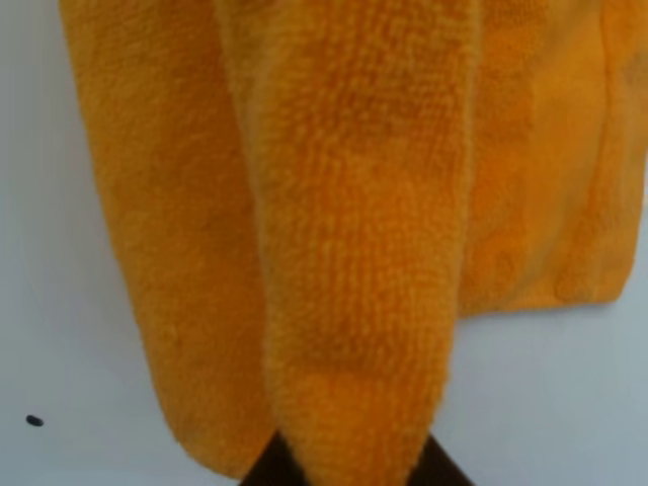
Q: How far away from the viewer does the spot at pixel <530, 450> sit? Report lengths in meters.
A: 0.294m.
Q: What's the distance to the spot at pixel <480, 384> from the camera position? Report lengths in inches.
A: 10.6in.
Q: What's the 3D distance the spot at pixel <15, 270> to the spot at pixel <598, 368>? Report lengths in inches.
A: 9.9in.
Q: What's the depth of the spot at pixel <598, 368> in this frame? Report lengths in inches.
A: 11.6in.
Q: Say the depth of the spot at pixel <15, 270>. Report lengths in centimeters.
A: 18.4cm.
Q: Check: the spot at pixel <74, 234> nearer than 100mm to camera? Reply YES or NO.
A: NO.
